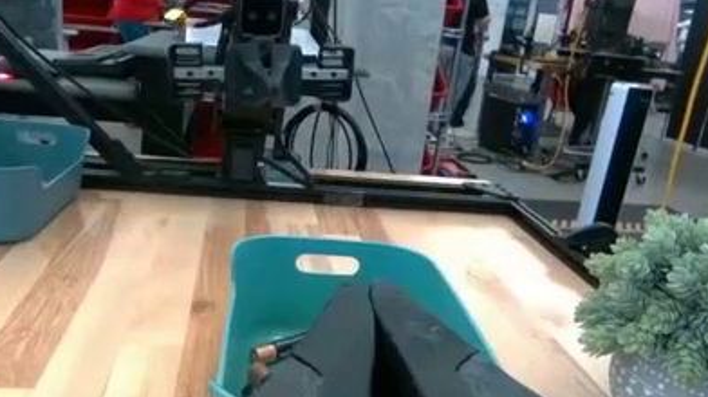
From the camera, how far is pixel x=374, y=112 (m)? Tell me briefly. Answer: I'd say 2.47m.
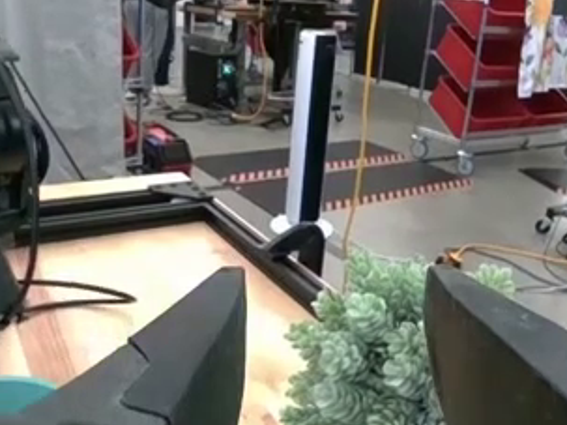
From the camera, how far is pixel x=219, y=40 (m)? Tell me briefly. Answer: I'd say 4.98m.
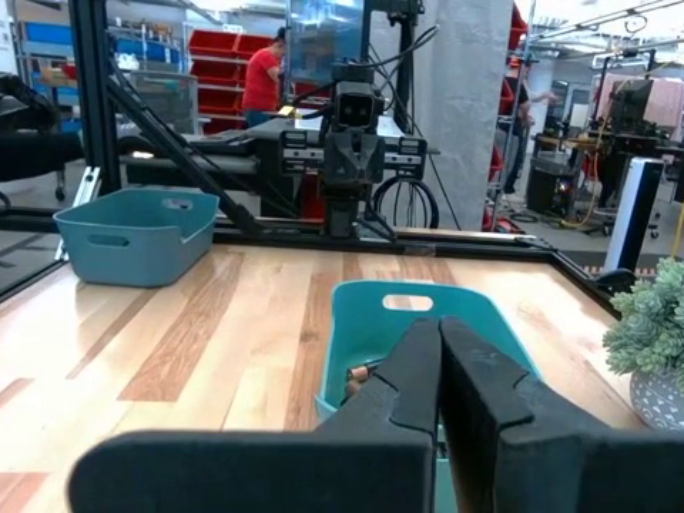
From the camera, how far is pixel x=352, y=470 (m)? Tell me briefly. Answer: I'd say 0.03m.
